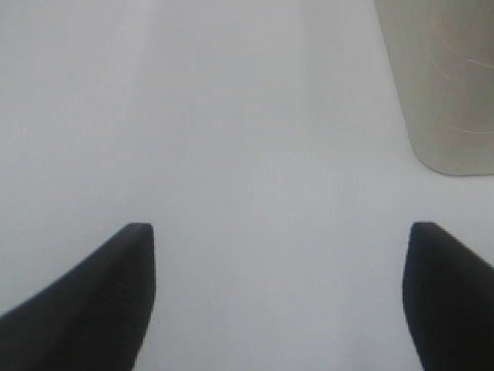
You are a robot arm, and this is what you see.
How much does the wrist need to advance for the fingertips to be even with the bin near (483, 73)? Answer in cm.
20.1
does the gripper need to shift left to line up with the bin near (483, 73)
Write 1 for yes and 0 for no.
0
